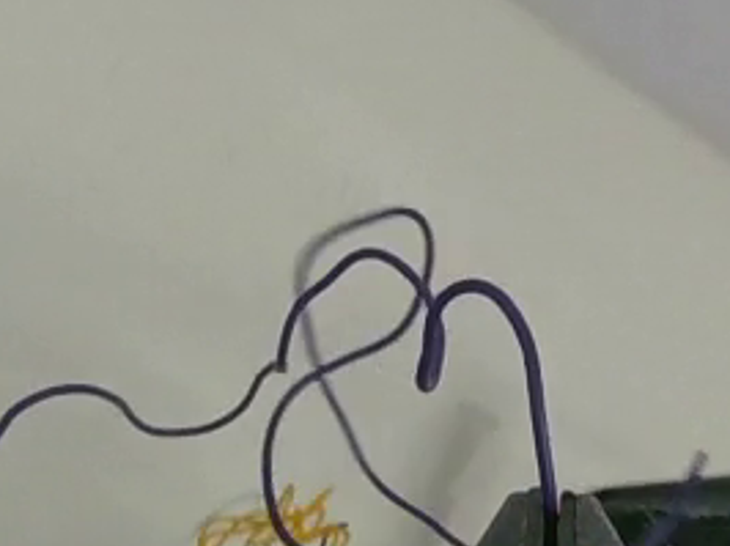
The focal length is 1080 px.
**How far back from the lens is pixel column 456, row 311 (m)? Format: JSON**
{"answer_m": 0.686}

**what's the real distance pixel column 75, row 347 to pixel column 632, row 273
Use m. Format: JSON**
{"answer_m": 0.380}

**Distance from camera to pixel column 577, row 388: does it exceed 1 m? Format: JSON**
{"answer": false}

